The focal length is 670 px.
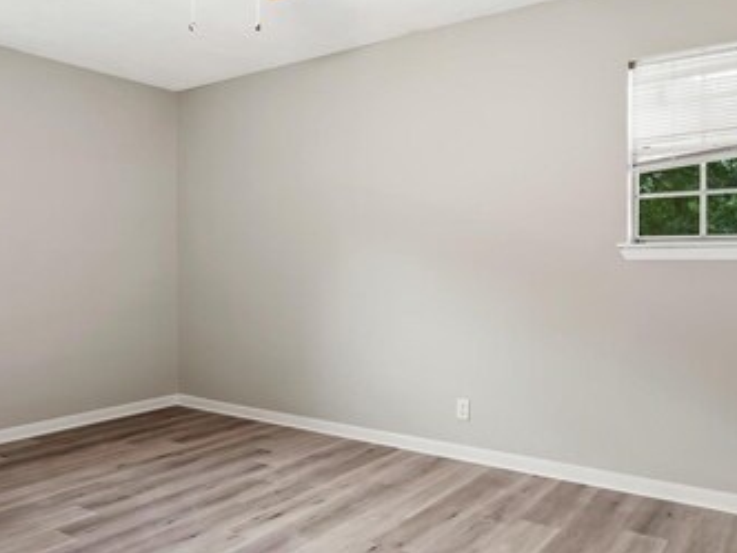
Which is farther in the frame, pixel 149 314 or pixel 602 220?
pixel 149 314

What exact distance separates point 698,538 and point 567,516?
52 cm

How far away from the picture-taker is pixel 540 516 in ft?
10.8

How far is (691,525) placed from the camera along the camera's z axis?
10.6 feet

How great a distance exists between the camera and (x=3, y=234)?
4185mm

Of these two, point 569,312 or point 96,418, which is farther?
point 96,418

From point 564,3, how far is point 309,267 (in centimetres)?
233

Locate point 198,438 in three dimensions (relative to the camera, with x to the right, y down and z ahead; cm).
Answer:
(-115, 108, 443)

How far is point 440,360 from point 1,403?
287 centimetres

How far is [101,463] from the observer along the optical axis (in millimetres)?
3833

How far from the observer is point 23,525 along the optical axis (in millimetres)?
2900

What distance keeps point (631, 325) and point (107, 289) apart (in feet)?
11.7

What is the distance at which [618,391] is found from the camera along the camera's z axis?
3.67 meters

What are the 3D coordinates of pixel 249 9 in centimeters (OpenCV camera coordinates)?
(-69, -153, 370)

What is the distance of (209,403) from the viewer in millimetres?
5297

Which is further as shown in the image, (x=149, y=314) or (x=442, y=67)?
(x=149, y=314)

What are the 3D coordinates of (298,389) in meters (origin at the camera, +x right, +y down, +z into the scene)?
(-0.53, 0.81, 4.84)

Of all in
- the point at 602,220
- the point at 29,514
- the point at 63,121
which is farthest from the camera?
the point at 63,121

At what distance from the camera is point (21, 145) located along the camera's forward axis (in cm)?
427

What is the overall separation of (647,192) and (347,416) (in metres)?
2.33

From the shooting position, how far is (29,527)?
2879 millimetres

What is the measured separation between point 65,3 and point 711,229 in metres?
3.59

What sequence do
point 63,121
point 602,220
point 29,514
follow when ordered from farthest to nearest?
point 63,121 → point 602,220 → point 29,514
